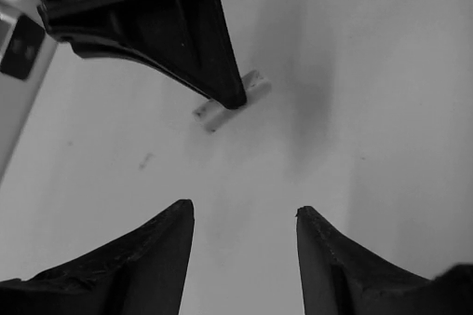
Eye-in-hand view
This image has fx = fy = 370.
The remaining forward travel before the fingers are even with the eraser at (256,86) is 5 inches.
